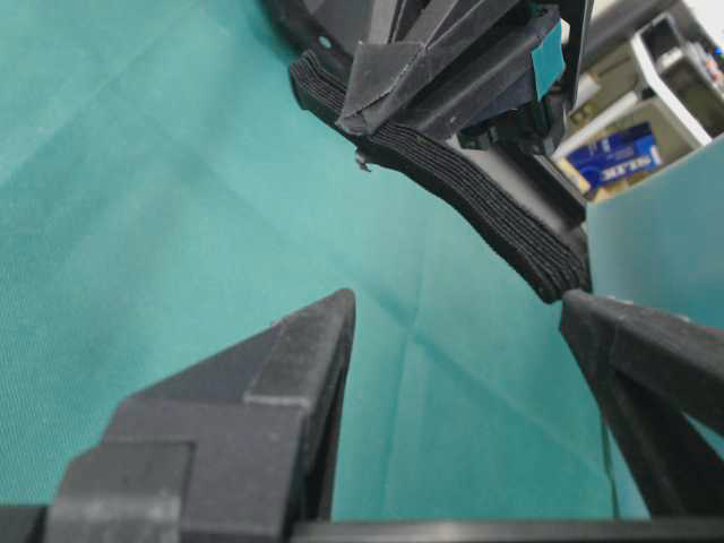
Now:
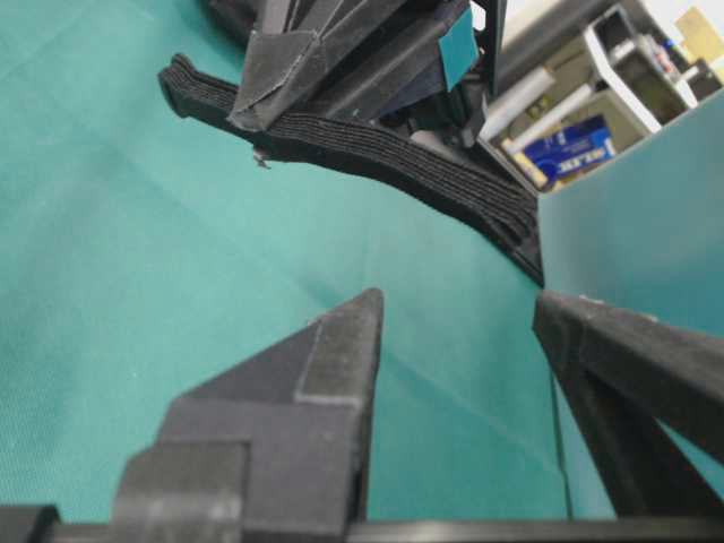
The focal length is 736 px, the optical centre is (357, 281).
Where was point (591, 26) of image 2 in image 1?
[638, 33]
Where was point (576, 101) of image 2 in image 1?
[621, 108]
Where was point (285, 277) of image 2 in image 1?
[350, 280]
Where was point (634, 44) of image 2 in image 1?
[682, 53]
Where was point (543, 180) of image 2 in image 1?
[587, 187]
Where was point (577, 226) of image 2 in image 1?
[626, 236]
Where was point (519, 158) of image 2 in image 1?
[563, 165]
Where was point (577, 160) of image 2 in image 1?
[621, 167]
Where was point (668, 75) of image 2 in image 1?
[716, 84]
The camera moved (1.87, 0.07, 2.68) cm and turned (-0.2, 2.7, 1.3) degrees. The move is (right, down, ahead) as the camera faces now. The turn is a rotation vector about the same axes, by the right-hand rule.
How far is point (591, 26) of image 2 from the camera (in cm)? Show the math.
Match in image 1: (638, 33)
Lens distortion: small
With the camera's turn undone = (638, 33) rotated by (0.2, -2.7, -1.3) degrees = (594, 28)
Shift in x = 594 - 591 = 3 px, too small to triangulate
Depth by eye ~ 245.2 cm
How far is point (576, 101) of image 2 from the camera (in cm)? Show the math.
Match in image 1: (621, 108)
Lens distortion: small
With the camera's turn undone = (621, 108) rotated by (0.2, -2.7, -1.3) degrees = (579, 103)
Shift in x = 579 - 576 = 3 px, too small to triangulate
Depth by eye ~ 231.5 cm
